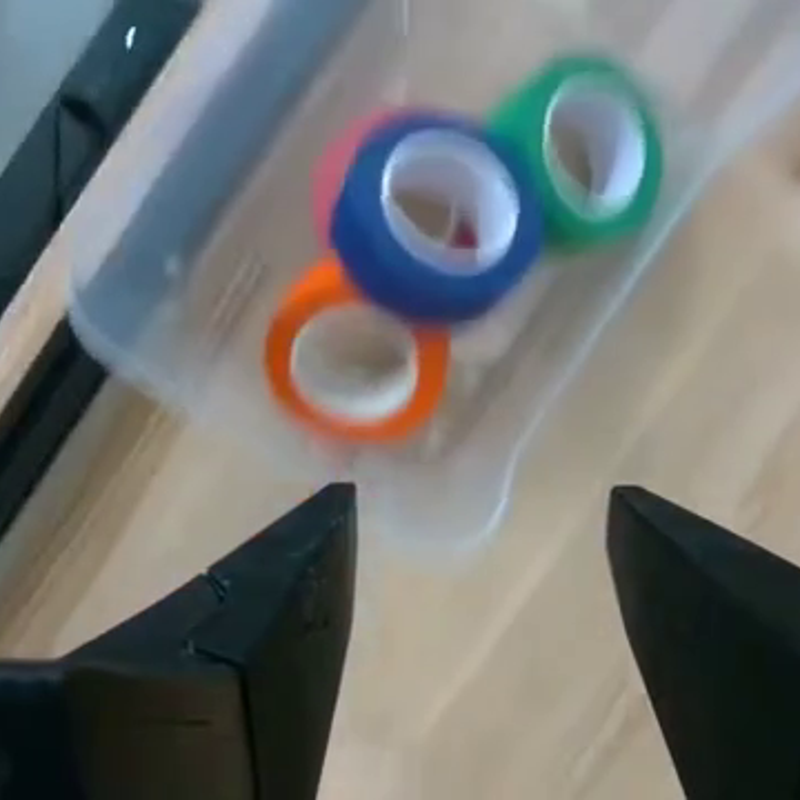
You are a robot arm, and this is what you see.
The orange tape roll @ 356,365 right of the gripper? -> No
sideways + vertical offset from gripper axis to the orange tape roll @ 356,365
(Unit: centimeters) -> Left: 3.5 cm; down: 2.3 cm
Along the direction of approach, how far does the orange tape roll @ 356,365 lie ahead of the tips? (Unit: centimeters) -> 16.5 cm
